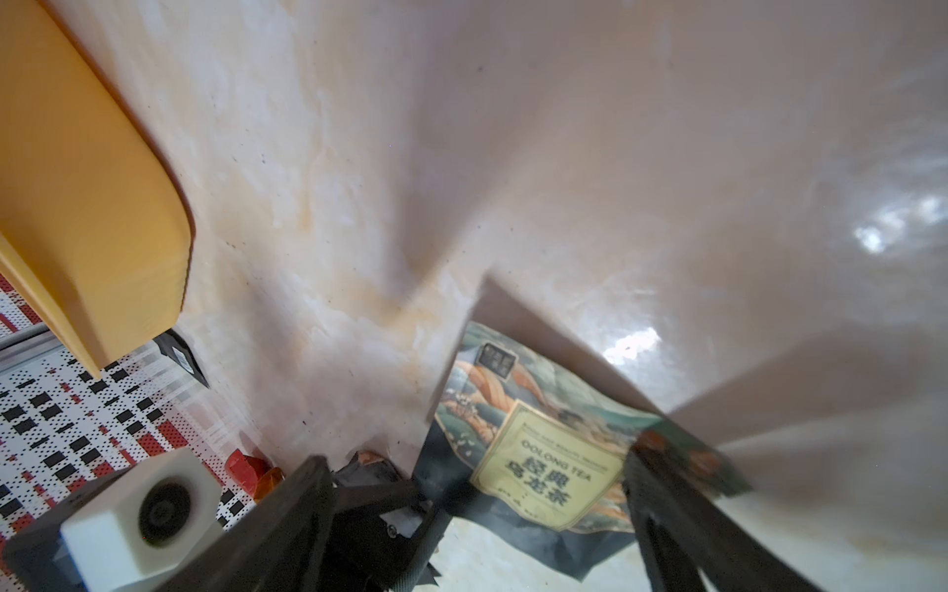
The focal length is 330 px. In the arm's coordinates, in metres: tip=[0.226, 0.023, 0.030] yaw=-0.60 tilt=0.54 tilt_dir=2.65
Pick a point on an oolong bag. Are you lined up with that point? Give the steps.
Oolong bag: at (528, 440)
Going straight down, the gripper lands at: (509, 427)
Error right in the picture ≈ 0.007 m
Error up in the picture ≈ -0.003 m
Picture right, in the arm's axes = (cos(yaw), sin(yaw)) = (cos(-0.60), sin(-0.60)) = (0.825, -0.565)
Picture up, in the arm's axes = (-sin(yaw), cos(yaw)) = (0.565, 0.825)
Move = error right × picture right + error up × picture up = 0.007 × (0.825, -0.565) + (-0.003) × (0.565, 0.825) = (0.004, -0.006) m
Goal = tip + move = (0.226, 0.023) + (0.004, -0.006) = (0.230, 0.017) m
Length of the move = √(0.004² + (-0.006)²) = 0.007 m
Lined up (within 0.02 m)? 0.007 < 0.02, so yes
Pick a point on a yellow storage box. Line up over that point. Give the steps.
Yellow storage box: at (94, 218)
Going straight down, the gripper lands at: (509, 427)
Error right in the picture ≈ -0.183 m
Error up in the picture ≈ 0.046 m
Picture right, in the arm's axes = (cos(yaw), sin(yaw)) = (cos(-0.60), sin(-0.60)) = (0.825, -0.565)
Picture up, in the arm's axes = (-sin(yaw), cos(yaw)) = (0.565, 0.825)
Move = error right × picture right + error up × picture up = -0.183 × (0.825, -0.565) + 0.046 × (0.565, 0.825) = (-0.125, 0.141) m
Goal = tip + move = (0.226, 0.023) + (-0.125, 0.141) = (0.101, 0.164) m
Length of the move = √((-0.125)² + 0.141²) = 0.188 m
Already lined up (within 0.02 m)? 0.188 ≥ 0.02, so no
